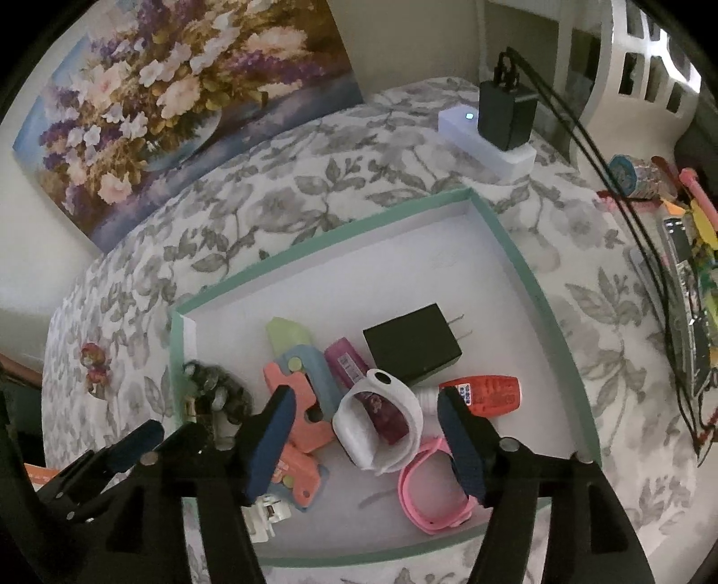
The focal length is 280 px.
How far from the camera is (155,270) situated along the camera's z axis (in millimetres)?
300

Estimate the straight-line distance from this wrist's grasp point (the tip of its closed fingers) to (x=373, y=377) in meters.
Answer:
0.012

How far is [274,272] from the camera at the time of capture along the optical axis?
22.7cm

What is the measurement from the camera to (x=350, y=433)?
137 mm

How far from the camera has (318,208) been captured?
10.21 inches

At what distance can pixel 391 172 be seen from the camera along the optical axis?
25.7 centimetres

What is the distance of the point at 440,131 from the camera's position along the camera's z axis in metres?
0.264

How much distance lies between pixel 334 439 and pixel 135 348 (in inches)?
11.58

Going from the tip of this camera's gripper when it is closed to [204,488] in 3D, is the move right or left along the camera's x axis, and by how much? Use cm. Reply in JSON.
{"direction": "left", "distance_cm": 4.2}

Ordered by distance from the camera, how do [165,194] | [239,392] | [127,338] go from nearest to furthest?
[239,392], [127,338], [165,194]

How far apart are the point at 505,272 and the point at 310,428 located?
0.593ft

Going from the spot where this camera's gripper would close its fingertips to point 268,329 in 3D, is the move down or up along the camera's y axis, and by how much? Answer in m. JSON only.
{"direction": "up", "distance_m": 0.026}

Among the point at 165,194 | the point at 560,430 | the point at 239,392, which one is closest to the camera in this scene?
the point at 560,430

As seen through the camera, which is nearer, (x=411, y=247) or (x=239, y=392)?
(x=239, y=392)

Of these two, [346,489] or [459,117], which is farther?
[459,117]

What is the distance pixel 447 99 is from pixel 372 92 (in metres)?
0.124

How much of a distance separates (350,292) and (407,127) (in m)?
0.235

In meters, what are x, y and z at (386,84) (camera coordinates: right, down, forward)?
(0.038, -0.379, 0.332)

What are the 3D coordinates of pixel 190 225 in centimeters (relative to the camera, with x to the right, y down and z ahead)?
(-24.0, -12.5, 31.2)

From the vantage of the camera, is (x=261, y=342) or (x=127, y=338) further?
(x=127, y=338)

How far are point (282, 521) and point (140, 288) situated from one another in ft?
1.154

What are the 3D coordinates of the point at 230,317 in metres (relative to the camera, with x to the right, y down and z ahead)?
(-0.123, 0.002, 0.235)

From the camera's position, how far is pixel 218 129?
0.994 ft

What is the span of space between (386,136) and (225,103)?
0.802 ft

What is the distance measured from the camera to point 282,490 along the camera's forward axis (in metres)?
0.155

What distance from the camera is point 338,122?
0.318 m

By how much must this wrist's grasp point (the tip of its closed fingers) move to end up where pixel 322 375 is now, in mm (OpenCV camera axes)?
(-29, 3, 51)
